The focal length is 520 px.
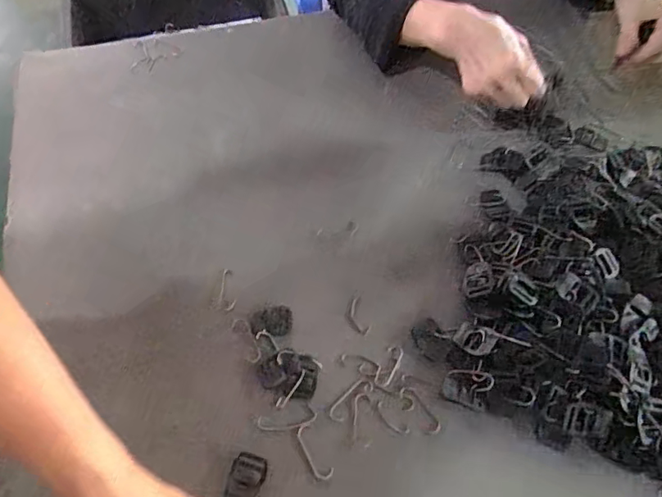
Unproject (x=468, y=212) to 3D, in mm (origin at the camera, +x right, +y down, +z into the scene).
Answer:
(151, -39, 574)

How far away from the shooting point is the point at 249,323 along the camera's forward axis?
49.0cm

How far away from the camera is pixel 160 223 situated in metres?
0.557

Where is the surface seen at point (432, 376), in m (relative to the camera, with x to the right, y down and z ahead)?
(0.090, 0.114, 0.467)

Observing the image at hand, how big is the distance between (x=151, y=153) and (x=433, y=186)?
324mm

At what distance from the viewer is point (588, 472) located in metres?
0.428

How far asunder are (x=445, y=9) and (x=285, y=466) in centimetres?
50.5

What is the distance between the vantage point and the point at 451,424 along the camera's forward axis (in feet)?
1.464

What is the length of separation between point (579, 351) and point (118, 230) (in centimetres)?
46.3

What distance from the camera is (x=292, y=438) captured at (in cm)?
43.8

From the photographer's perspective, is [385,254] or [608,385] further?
[385,254]

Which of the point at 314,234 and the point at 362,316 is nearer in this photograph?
the point at 362,316

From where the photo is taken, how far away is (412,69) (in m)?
0.676

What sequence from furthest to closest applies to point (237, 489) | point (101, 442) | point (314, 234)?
point (314, 234), point (237, 489), point (101, 442)

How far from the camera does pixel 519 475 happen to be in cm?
42.6

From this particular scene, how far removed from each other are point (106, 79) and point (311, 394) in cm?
46.1

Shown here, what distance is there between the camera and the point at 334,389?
46.1 cm

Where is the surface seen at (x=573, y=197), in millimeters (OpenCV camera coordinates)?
(264, -56, 569)

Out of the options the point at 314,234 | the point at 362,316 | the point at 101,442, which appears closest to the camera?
the point at 101,442

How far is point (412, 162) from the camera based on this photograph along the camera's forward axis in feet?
2.060

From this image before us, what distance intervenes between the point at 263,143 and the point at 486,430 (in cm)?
39.2

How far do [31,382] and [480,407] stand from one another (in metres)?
0.342

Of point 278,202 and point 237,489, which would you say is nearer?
point 237,489
